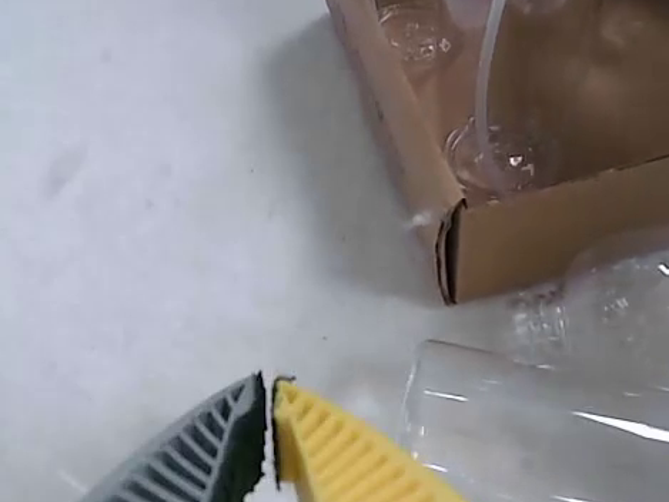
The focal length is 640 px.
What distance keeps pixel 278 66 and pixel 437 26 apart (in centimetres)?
7.8

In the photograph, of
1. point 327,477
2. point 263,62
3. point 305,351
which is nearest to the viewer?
point 327,477

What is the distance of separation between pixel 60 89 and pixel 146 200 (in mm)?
99

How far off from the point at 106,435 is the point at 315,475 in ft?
0.460

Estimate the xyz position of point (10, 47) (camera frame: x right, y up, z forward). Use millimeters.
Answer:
(-181, 113, 358)

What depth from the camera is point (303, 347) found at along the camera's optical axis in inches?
9.16

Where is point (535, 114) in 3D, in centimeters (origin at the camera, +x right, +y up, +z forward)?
(8.3, 5.6, 27.3)

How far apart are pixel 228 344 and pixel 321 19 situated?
0.186m

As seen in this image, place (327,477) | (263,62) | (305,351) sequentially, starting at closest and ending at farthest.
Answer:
(327,477) < (305,351) < (263,62)

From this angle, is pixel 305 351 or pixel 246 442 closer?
pixel 246 442

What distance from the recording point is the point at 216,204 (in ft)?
0.909

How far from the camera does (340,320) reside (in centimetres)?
23.8

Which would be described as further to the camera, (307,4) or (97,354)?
(307,4)

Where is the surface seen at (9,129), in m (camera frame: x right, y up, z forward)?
(-0.163, 0.061, 0.321)

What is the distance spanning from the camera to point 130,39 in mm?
349

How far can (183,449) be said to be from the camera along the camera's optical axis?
108 millimetres

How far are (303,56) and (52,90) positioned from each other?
132 millimetres

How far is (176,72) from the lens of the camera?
0.329m

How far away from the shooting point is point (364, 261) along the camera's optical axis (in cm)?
25.4

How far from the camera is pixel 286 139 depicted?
0.967 ft

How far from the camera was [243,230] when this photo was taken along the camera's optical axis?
10.49 inches

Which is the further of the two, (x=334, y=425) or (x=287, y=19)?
(x=287, y=19)

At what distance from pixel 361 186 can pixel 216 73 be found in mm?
107
